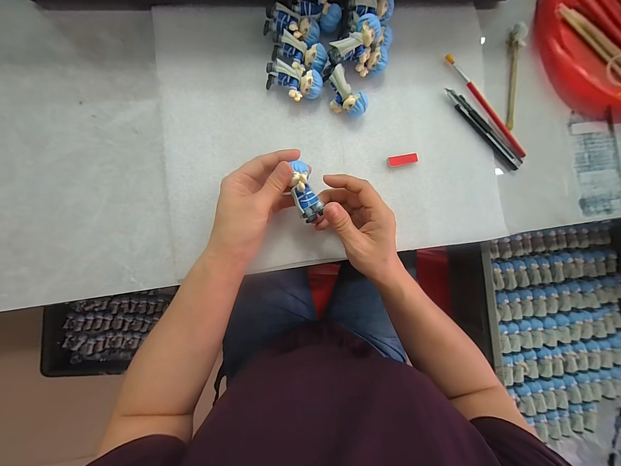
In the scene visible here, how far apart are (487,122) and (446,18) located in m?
0.14

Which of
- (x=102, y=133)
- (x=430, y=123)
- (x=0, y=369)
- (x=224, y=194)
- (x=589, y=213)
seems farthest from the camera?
(x=0, y=369)

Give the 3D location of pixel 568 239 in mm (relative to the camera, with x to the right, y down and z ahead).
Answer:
(573, 15, 582)

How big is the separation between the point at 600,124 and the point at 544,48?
134mm

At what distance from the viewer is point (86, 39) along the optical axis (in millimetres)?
293

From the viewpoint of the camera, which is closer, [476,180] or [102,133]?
[102,133]

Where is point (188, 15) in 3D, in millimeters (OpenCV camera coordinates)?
(-142, -253, 304)

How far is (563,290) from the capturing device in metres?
0.57

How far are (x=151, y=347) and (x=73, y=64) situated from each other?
32.0 centimetres

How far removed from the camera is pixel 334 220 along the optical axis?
251 mm

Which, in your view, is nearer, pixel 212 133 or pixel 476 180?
pixel 212 133

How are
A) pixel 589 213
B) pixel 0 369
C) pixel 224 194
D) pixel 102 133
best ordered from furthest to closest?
pixel 0 369 → pixel 589 213 → pixel 102 133 → pixel 224 194

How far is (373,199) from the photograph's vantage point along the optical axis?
0.25 metres

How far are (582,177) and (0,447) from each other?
2.25 meters

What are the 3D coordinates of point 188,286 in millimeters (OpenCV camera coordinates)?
(-118, 52, 254)

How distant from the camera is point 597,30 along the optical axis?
35.5 cm

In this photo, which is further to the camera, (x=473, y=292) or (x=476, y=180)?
(x=473, y=292)

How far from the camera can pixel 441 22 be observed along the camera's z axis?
1.105 ft

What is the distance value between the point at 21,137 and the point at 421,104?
18.02 inches

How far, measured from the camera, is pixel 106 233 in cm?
28.5

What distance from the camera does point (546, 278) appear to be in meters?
0.57

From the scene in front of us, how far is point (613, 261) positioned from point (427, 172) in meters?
0.63

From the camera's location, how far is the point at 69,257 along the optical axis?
0.28 m
